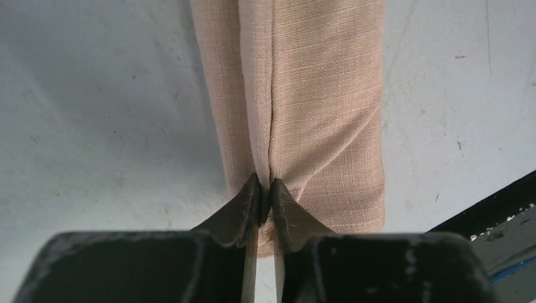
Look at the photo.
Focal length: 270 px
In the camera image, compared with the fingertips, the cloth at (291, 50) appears higher.
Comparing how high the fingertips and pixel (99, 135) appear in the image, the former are lower.
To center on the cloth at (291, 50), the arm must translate right.
